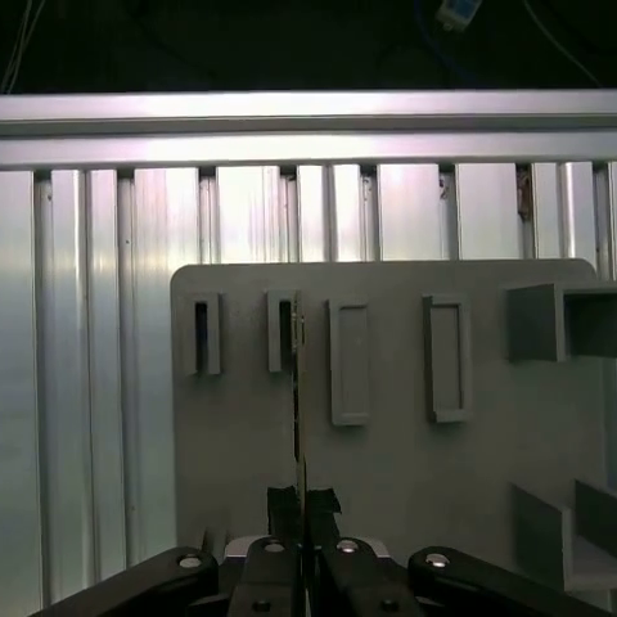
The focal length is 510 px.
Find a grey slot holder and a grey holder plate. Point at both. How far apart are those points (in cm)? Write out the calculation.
Grey slot holder: pixel (588, 546), depth: about 22.8 cm
Grey holder plate: pixel (426, 424), depth: about 24.1 cm
Gap across the image: about 8.8 cm
Depth gap = 24.1 - 22.8 = 1.3 cm
Straight-line distance = sqrt(gap across the image^2 + depth gap^2) = sqrt(8.8^2 + 1.3^2) = 8.9 cm
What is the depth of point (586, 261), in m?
0.25
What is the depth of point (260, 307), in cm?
23.9
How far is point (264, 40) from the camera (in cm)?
107.9
